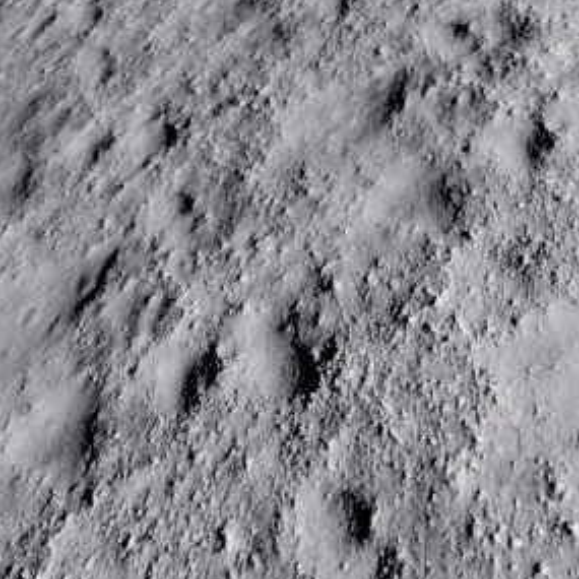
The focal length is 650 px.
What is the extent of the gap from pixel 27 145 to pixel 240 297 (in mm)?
4882

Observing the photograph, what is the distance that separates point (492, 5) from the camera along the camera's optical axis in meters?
7.85

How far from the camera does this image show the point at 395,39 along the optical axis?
321 inches

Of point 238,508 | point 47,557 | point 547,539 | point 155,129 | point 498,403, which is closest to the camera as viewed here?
point 547,539

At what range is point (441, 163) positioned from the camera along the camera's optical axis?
6.82 meters

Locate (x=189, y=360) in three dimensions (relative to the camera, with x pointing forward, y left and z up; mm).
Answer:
(6674, 929, -619)

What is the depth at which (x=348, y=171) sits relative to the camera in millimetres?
7235

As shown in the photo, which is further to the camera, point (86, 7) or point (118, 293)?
point (86, 7)

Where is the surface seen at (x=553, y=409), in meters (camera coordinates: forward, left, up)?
(5.20, -2.10, -0.91)

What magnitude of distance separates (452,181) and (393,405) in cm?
243

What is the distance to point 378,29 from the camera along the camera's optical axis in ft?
27.5

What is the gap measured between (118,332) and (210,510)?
222cm

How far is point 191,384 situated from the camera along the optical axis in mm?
6521

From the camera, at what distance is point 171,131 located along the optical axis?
874cm

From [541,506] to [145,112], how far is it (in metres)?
7.04

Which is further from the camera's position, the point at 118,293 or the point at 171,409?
the point at 118,293

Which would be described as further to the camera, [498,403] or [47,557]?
[47,557]

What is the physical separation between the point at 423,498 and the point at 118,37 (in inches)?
342

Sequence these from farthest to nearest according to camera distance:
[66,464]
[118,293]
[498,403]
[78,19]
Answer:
[78,19]
[118,293]
[66,464]
[498,403]

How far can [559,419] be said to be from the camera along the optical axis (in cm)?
515

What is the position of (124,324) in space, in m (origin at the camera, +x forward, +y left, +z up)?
(7.20, 1.68, -0.29)

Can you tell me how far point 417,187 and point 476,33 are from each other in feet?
8.41

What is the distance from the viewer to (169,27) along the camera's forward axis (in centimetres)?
1017
